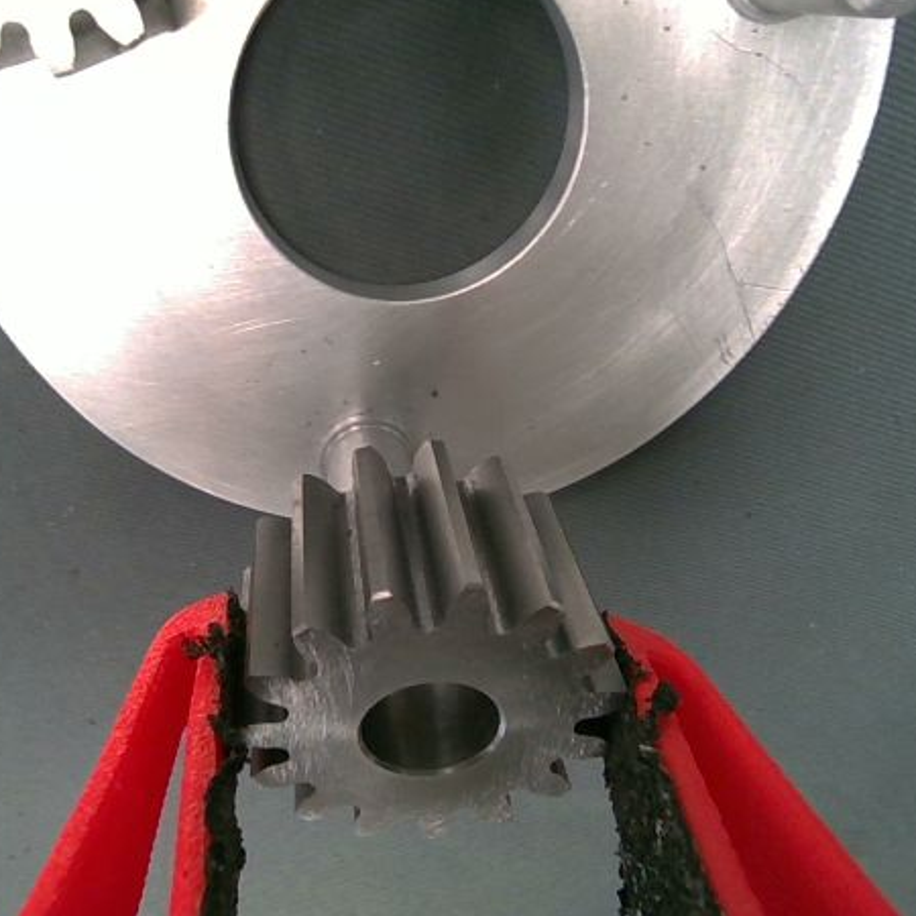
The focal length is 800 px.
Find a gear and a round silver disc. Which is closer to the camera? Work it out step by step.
Gear: pixel (430, 650), depth ~ 7.7 cm
Round silver disc: pixel (112, 243), depth ~ 12.0 cm
Depths: 7.7 < 12.0
Closer to the camera: gear
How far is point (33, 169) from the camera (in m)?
0.114
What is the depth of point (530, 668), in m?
0.079
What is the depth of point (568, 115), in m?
0.118
